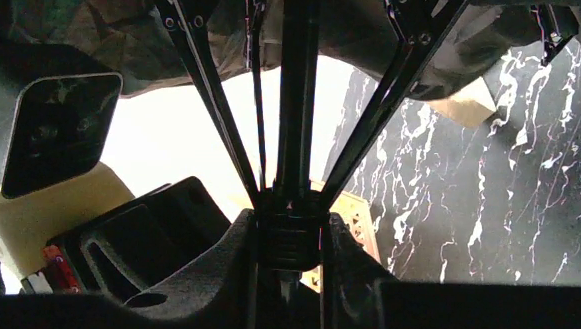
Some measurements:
distance camera to the surface at column 296, row 215:
13 cm
distance camera to the surface at column 191, row 156:
77 cm
distance camera to the surface at column 380, row 194:
62 cm
distance camera to the surface at column 427, row 140:
58 cm
distance camera to the surface at column 243, row 317:
9 cm
